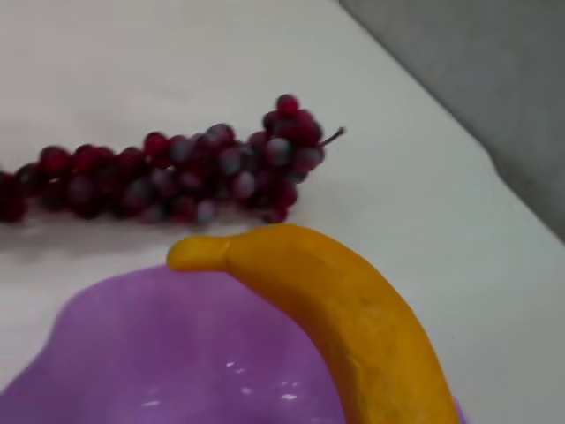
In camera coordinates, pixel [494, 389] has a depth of 361 mm.
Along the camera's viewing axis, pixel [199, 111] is 493 mm out.
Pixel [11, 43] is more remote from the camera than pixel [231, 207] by 66 mm.
